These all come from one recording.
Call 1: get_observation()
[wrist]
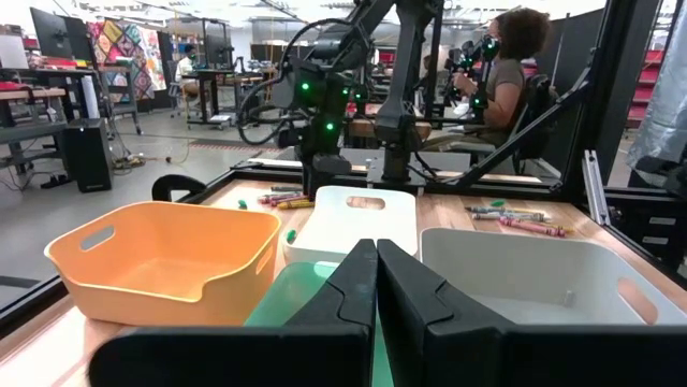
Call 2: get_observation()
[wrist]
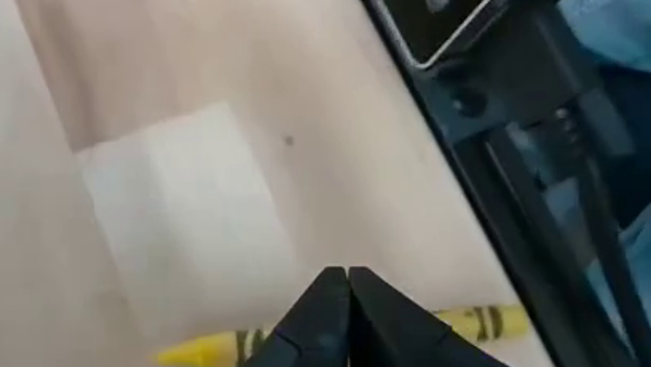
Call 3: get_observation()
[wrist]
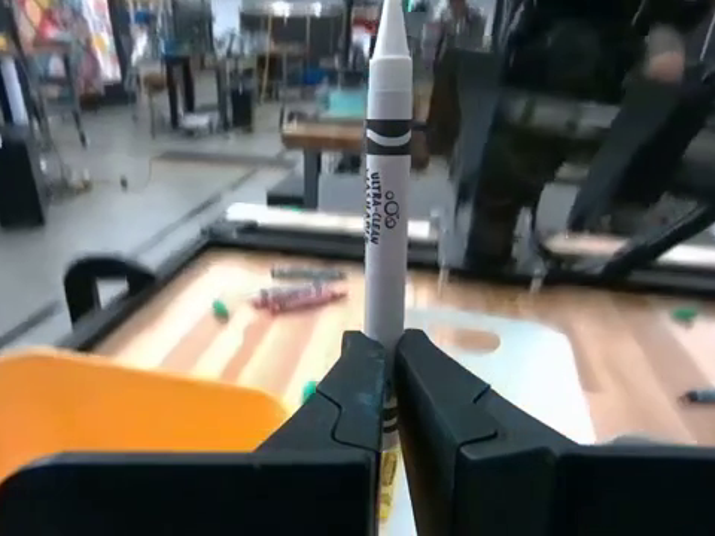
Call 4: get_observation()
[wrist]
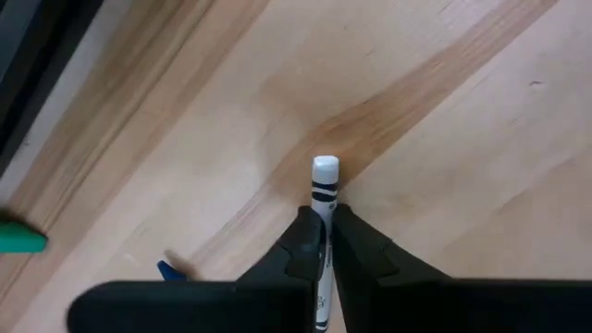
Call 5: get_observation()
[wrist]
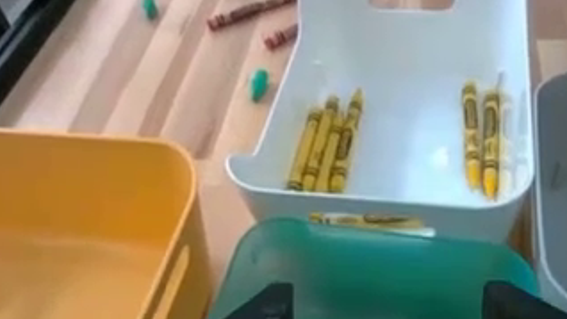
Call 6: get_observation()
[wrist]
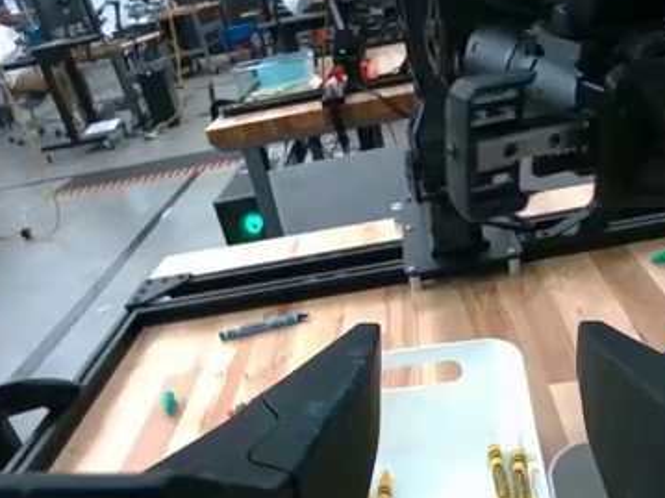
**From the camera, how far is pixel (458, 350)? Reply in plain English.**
Pixel (458, 350) is at a depth of 40.0cm.

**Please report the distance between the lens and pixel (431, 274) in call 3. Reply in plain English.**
The camera sees pixel (431, 274) in call 3 at a depth of 60.6cm.

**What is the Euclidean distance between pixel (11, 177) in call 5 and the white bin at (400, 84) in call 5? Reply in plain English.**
The white bin at (400, 84) in call 5 lies at a distance from pixel (11, 177) in call 5 of about 25.2cm.

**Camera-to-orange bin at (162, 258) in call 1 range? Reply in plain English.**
Looking through the camera, the orange bin at (162, 258) in call 1 is about 45.1cm away.

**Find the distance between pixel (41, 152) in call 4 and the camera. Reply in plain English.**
Pixel (41, 152) in call 4 appears at a camera distance of 10.3cm.

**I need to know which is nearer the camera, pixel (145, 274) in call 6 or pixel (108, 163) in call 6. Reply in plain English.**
Checking pixel (145, 274) in call 6 against pixel (108, 163) in call 6, the one with less depth is pixel (145, 274) in call 6.

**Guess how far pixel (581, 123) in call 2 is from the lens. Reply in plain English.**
The range from the camera to pixel (581, 123) in call 2 is 13.1cm.

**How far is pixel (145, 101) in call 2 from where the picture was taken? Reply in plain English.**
The depth of pixel (145, 101) in call 2 is 13.9cm.

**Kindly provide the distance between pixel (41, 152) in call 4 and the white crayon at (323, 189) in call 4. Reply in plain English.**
As the crow flies, pixel (41, 152) in call 4 to the white crayon at (323, 189) in call 4 is 9.8cm.

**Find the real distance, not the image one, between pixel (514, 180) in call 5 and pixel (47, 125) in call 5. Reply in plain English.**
From pixel (514, 180) in call 5 to pixel (47, 125) in call 5 it is 33.4cm.

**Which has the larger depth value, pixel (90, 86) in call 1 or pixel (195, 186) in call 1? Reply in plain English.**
Comparing pixel (90, 86) in call 1 with pixel (195, 186) in call 1, the object at greater depth is pixel (90, 86) in call 1.

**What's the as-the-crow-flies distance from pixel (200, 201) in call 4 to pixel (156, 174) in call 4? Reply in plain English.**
The vector from pixel (200, 201) in call 4 to pixel (156, 174) in call 4 has a length of 1.7cm.

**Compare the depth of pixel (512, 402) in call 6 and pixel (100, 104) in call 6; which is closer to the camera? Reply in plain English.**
Between pixel (512, 402) in call 6 and pixel (100, 104) in call 6, the one closer to the camera is pixel (512, 402) in call 6.

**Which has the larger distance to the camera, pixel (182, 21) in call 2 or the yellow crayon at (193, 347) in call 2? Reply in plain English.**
Comparing pixel (182, 21) in call 2 with the yellow crayon at (193, 347) in call 2, the object at greater depth is pixel (182, 21) in call 2.

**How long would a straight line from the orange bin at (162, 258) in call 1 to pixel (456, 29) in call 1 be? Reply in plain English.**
In the real scene, the orange bin at (162, 258) in call 1 and pixel (456, 29) in call 1 are separated by 439.8cm, point to point.

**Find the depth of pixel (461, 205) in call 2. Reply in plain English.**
The scene depth at pixel (461, 205) in call 2 is 14.6cm.

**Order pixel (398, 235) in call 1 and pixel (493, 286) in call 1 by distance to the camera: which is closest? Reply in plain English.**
Pixel (398, 235) in call 1 and pixel (493, 286) in call 1 differ in depth, and the closer of them is pixel (493, 286) in call 1.

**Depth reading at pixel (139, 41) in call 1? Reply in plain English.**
The camera sees pixel (139, 41) in call 1 at a depth of 491.4cm.

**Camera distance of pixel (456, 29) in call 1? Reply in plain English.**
The distance between the lens and pixel (456, 29) in call 1 is 403.8cm.

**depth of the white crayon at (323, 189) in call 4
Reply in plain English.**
The picture puts the white crayon at (323, 189) in call 4 at a depth of 9.7cm.

